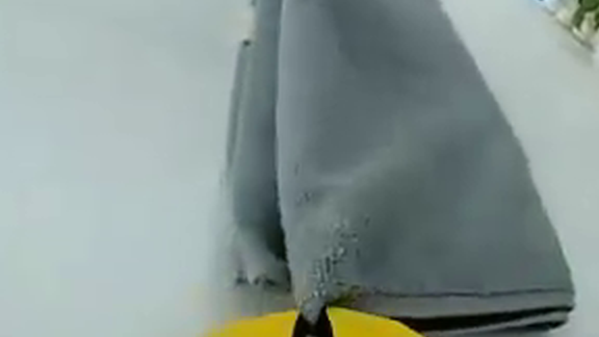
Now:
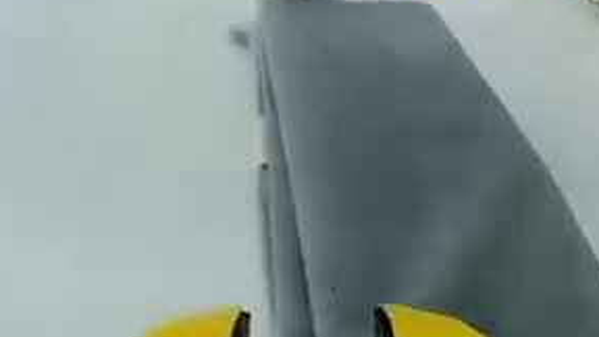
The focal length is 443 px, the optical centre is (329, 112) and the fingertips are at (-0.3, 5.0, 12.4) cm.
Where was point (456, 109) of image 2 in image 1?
[433, 55]
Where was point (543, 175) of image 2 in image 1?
[506, 129]
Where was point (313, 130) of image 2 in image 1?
[301, 31]
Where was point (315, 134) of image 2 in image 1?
[303, 34]
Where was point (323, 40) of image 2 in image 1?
out of view
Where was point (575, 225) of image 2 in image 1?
[529, 178]
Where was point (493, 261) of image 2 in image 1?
[448, 172]
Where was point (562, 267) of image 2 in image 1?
[513, 202]
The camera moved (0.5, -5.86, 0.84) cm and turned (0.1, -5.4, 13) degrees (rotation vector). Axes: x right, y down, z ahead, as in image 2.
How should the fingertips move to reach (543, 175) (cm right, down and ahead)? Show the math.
In image 1: (506, 129)
Lens distortion: too large to triangulate
Depth by eye ≈ 26.0 cm
Right of the camera ≈ 13.9 cm
Down from the camera ≈ 4.1 cm
From the fingertips = (right, down, depth) - fingertips = (13.9, 4.1, 26.0) - (-0.3, 5.0, 12.4) = (14.2, -0.9, 13.6) cm
Between the fingers? no
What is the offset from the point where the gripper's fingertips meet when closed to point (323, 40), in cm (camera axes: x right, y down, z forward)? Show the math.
In image 1: out of view, so can't triangulate
Depth by eye ≈ 31.5 cm
Right of the camera = (x - centre x) × depth / focal length = (323 - 329) × 31.5 / 443 = -0.4 cm
Down from the camera = (y - centre y) × depth / focal length = (40 - 112) × 31.5 / 443 = -5.1 cm
From the fingertips = (right, down, depth) - fingertips = (-0.4, -5.1, 31.5) - (-0.3, 5.0, 12.4) = (-0.1, -10.1, 19.1) cm
Between the fingers? no
